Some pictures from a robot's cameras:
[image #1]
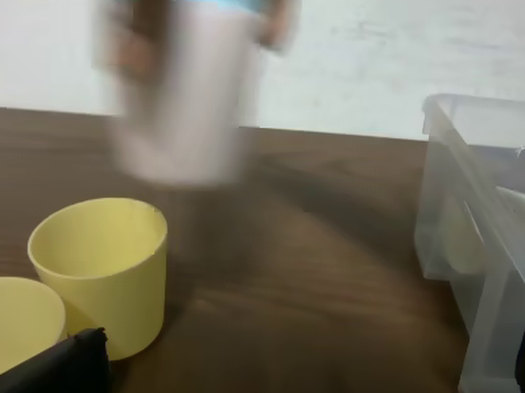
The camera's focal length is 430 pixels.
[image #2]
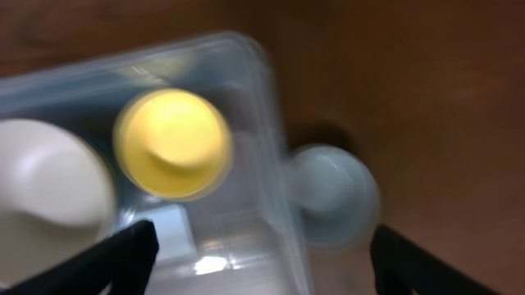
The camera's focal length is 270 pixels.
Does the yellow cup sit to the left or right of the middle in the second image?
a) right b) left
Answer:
b
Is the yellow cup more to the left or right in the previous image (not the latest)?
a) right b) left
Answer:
b
